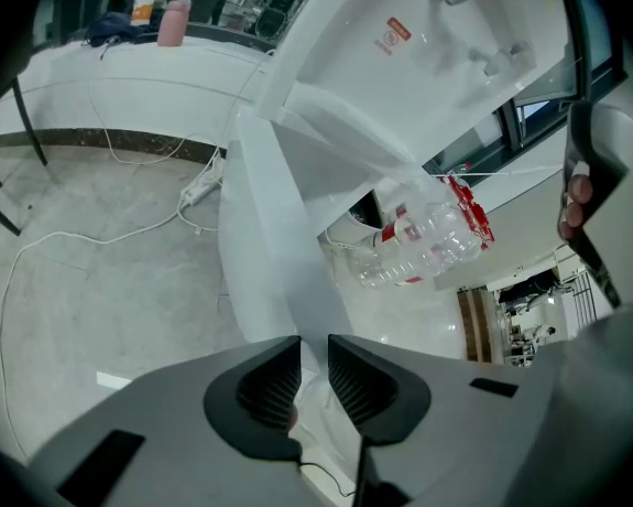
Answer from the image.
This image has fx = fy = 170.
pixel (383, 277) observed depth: 608 millimetres
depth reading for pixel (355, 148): 212 millimetres
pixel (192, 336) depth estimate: 343 millimetres
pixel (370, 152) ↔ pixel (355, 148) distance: 25 millimetres
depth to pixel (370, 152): 217 millimetres
